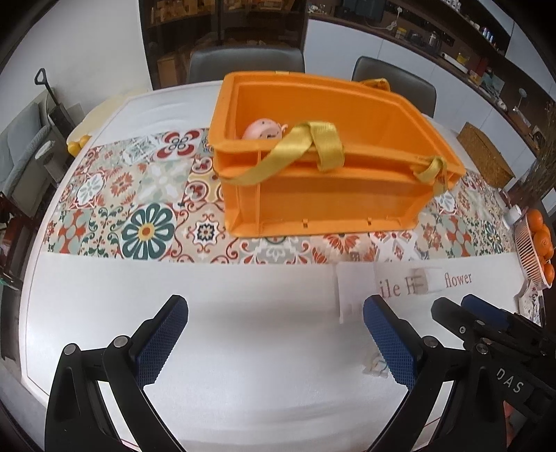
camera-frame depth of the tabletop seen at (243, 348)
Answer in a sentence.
The depth of the tabletop seen at (243, 348) is 8.2in.

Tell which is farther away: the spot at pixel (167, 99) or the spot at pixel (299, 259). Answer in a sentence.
From the camera's viewpoint, the farther of the spot at pixel (167, 99) and the spot at pixel (299, 259) is the spot at pixel (167, 99).

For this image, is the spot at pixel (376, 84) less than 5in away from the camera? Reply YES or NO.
NO.

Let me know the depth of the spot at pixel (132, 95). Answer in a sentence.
From the look of it, the spot at pixel (132, 95) is 39.8in from the camera.

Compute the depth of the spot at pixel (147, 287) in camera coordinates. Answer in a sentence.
From the viewpoint of this photo, the spot at pixel (147, 287) is 9.0in away.

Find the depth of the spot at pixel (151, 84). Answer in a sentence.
The z-distance from the camera to the spot at pixel (151, 84) is 33.2in.

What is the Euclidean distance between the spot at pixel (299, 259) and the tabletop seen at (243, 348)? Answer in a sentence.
The actual distance between the spot at pixel (299, 259) and the tabletop seen at (243, 348) is close to 4.9in.

